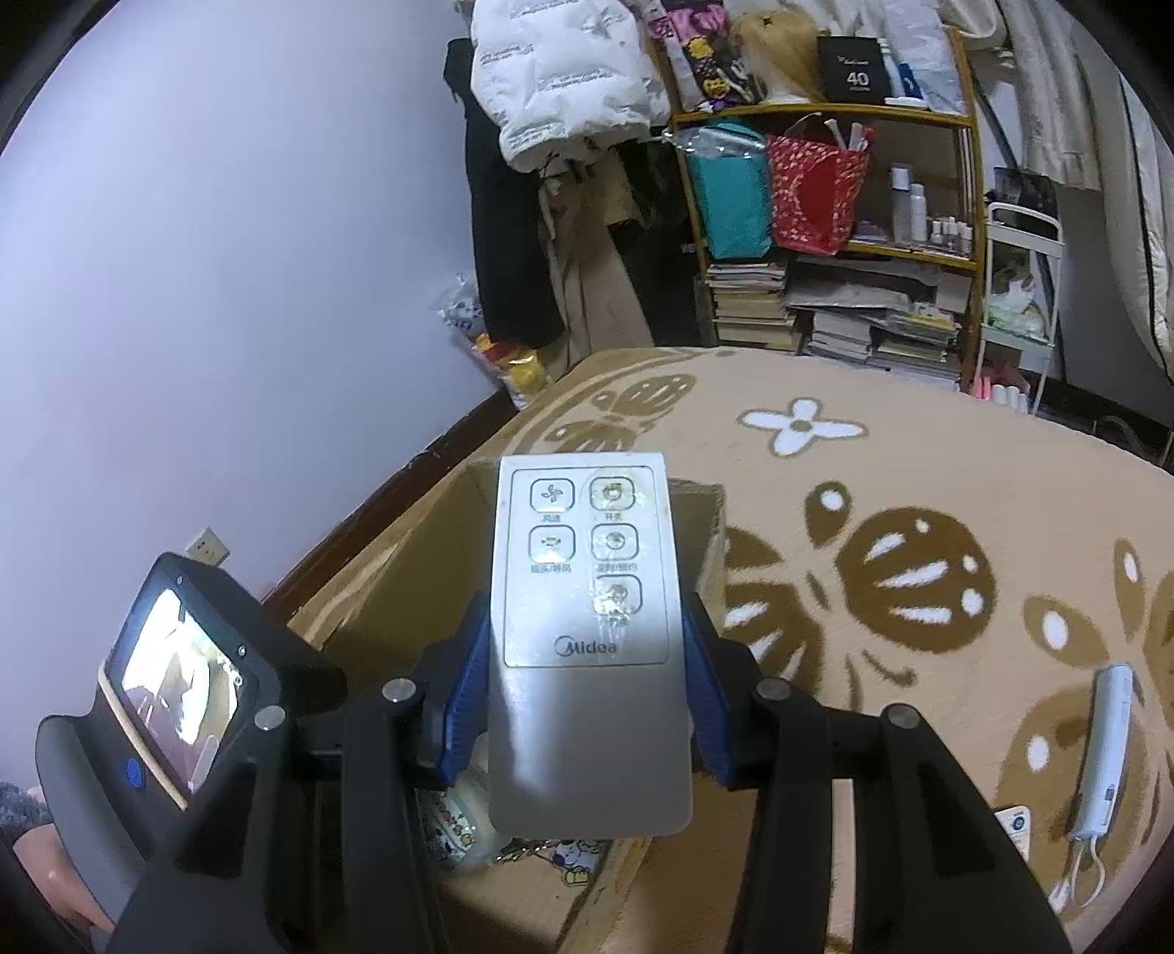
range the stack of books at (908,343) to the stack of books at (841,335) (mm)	179
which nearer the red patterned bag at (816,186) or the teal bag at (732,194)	red patterned bag
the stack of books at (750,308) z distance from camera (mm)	993
